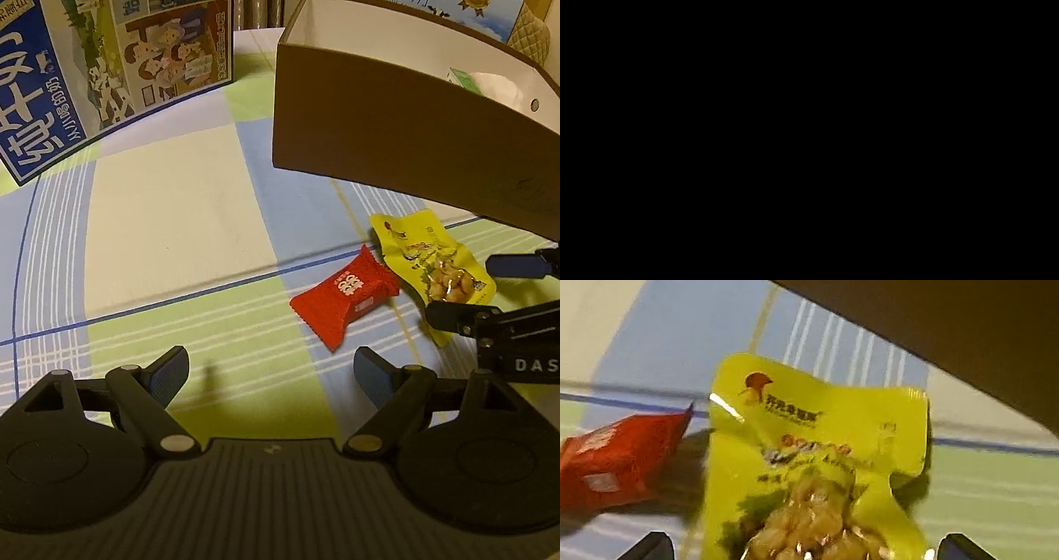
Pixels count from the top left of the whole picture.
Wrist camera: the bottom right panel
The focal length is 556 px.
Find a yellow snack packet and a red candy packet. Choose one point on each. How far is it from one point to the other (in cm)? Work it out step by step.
Yellow snack packet: at (815, 506), depth: about 17.5 cm
Red candy packet: at (615, 466), depth: about 18.2 cm
Difference in the image plane: about 6.9 cm
Depth difference = 18.2 - 17.5 = 0.7 cm
Straight-line distance = sqrt(difference in the image plane^2 + depth difference^2) = sqrt(6.9^2 + 0.7^2) = 6.9 cm
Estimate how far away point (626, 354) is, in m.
0.25
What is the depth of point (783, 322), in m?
0.25
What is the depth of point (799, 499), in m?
0.18
